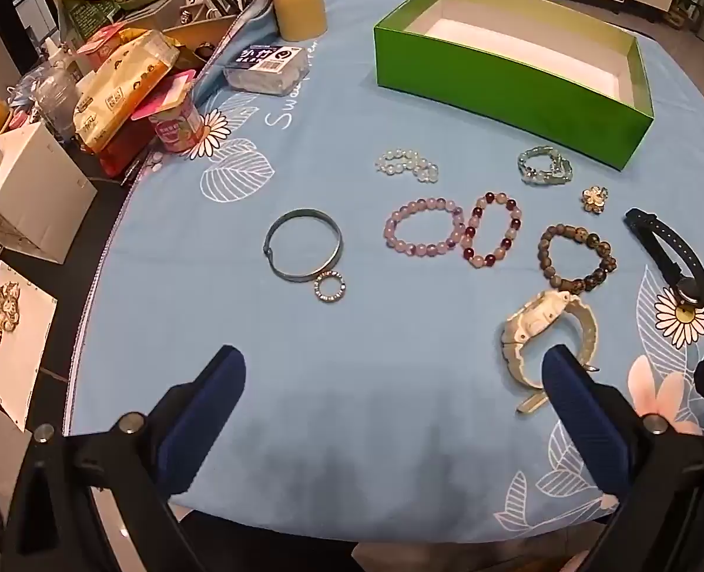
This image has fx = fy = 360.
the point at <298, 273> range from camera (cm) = 26.1
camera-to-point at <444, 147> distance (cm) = 29.5
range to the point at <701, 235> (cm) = 22.7
